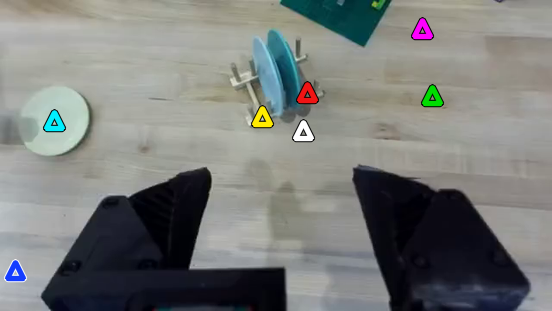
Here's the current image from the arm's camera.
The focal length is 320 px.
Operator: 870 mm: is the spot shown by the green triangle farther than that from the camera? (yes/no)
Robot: No
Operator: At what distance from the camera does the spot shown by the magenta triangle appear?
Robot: 516 mm
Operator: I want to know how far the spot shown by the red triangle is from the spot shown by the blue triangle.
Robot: 520 mm
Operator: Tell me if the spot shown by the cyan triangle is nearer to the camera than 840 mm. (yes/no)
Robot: Yes
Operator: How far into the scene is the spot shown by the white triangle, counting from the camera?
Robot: 496 mm
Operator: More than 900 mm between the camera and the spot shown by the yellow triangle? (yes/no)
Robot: No
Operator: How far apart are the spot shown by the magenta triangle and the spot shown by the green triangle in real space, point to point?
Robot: 114 mm
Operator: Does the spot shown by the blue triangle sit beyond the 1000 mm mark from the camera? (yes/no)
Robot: No
